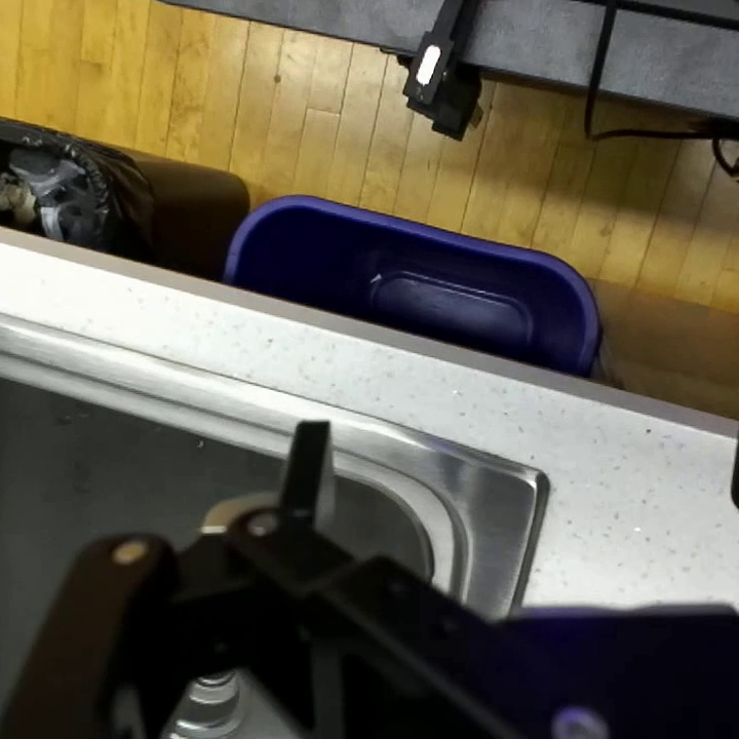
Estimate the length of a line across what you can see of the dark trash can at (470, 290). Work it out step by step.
Physical size ≈ 37.3 cm
Edges: (238, 230), (600, 325)
Size in the image = sqrt((600 - 238)^2 + (325 - 230)^2) = 374 px
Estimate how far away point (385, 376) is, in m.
0.393
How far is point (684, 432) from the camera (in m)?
0.368
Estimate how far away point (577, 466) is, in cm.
38.3
